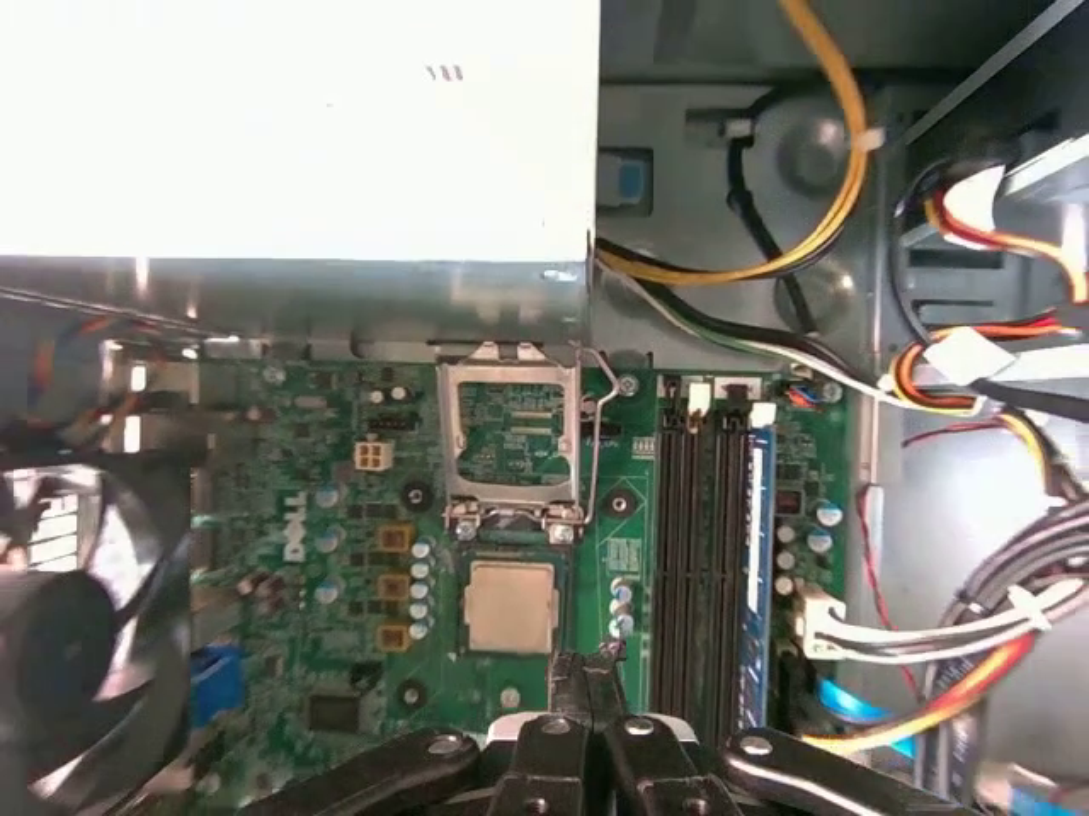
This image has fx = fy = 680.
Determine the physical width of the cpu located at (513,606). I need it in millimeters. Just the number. 34
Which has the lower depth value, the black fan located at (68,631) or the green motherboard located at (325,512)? black fan
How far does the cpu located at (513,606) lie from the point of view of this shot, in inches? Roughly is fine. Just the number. 10
